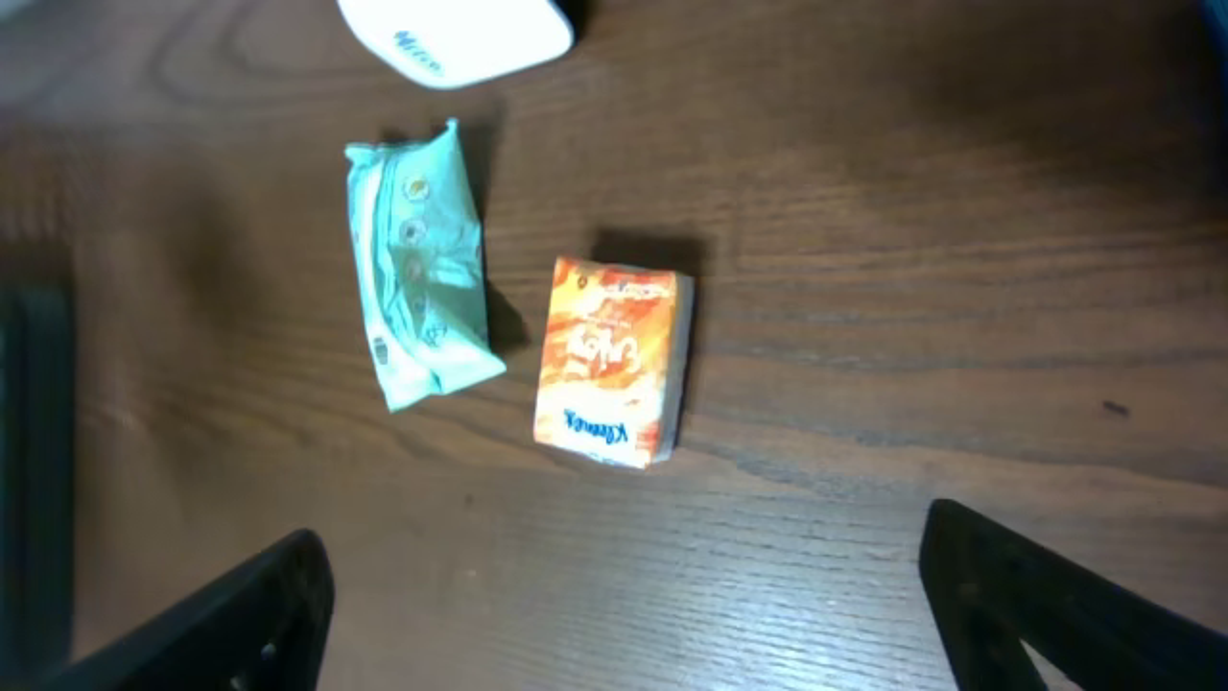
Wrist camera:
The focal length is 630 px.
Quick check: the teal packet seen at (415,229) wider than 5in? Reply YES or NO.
NO.
